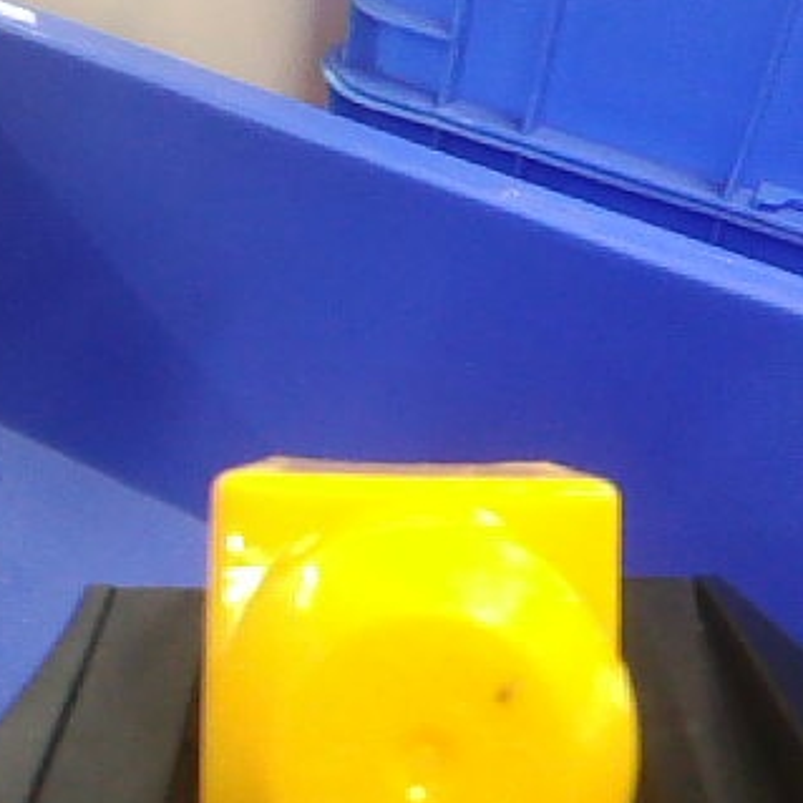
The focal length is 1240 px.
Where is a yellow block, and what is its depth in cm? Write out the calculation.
Location: (424, 751)
Edge pixels: (205, 722), (635, 722)
Span in pixels = 635 - 205 = 430 px
Physical span ~ 2.8 cm
Depth = focal length * physical span / span in pixels = 1240 * 2.8 / 430 = 8.1 cm
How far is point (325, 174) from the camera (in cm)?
37.6
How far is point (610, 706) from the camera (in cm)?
8.1
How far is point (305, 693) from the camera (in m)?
0.08
